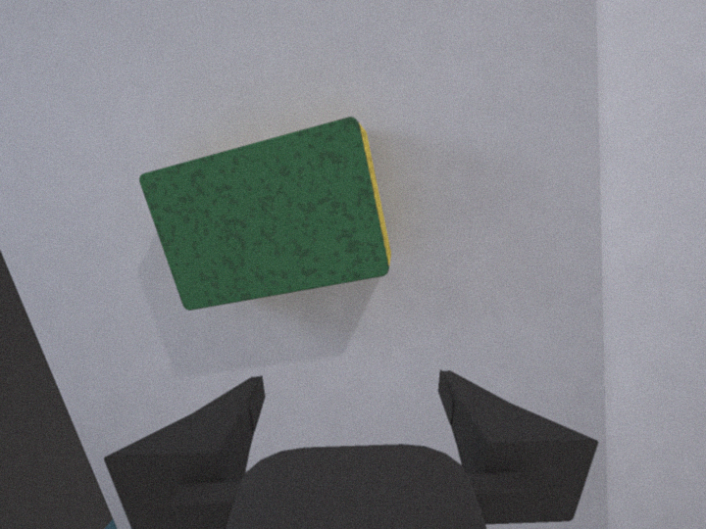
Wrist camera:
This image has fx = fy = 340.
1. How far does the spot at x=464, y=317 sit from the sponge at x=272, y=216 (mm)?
113
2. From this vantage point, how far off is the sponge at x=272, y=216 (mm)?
150
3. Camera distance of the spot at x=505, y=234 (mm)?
169
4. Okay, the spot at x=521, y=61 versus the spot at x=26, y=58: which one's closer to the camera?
spot at x=521, y=61
